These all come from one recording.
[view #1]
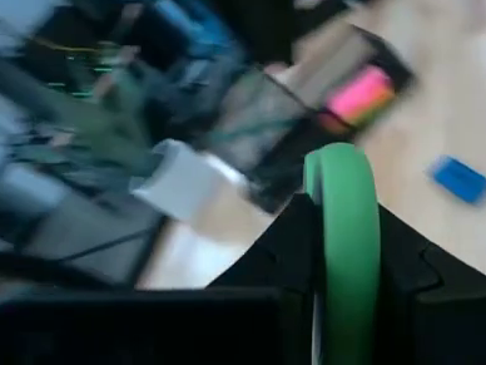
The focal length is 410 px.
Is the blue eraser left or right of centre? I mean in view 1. right
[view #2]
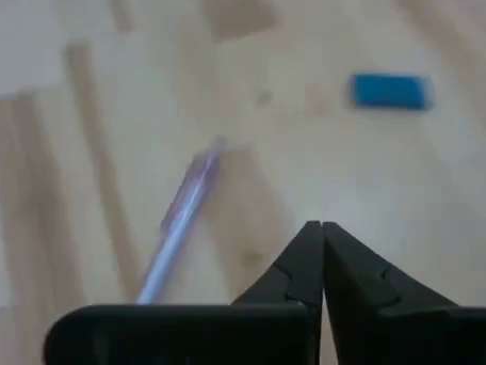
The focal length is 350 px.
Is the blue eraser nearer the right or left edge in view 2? right
